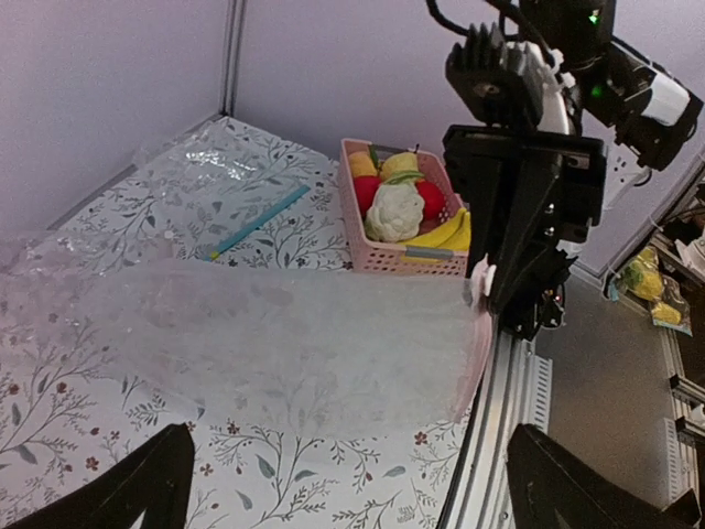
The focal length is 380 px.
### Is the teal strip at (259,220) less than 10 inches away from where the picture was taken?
no

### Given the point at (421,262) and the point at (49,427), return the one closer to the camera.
the point at (49,427)

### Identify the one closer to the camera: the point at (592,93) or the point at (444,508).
the point at (592,93)

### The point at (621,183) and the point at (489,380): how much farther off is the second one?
3.6 inches

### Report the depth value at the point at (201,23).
24.8 inches

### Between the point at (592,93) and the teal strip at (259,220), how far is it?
20.5 inches

